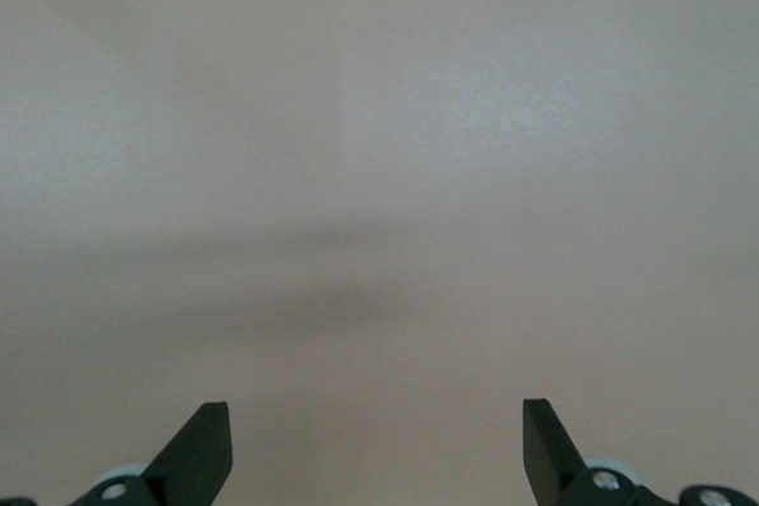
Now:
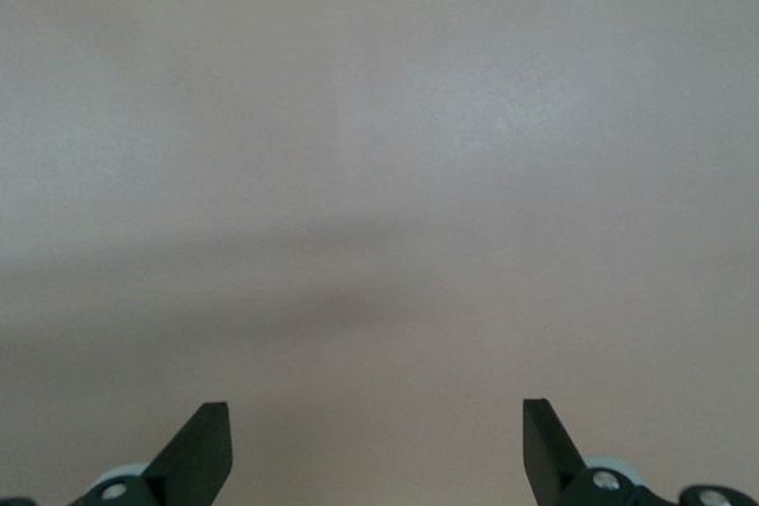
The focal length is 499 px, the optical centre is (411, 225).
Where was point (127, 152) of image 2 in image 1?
[132, 146]
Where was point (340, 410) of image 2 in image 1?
[342, 407]
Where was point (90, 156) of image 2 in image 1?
[95, 149]
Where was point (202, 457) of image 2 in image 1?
on the gripper
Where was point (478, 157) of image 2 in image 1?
[482, 156]
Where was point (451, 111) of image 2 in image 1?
[456, 110]
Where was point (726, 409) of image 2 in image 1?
[725, 410]
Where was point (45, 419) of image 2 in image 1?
[45, 413]
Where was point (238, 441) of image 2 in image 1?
[238, 437]
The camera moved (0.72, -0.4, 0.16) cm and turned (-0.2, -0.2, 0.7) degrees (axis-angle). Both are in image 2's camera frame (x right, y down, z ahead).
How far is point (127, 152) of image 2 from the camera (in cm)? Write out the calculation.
Same point in image 1: (132, 146)
Lens distortion: small
Corrected for the turn = (132, 146) rotated by (0.2, 0.2, -0.7) degrees = (133, 148)
Shift in x = 133 - 127 = 6 px, too small to triangulate
Depth: about 60.9 cm
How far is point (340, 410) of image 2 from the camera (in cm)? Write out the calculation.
Same point in image 1: (342, 407)
Lens distortion: small
Corrected for the turn = (342, 407) rotated by (0.2, 0.2, -0.7) degrees = (346, 406)
Shift in x = 346 - 340 = 6 px, too small to triangulate
Depth: about 65.4 cm
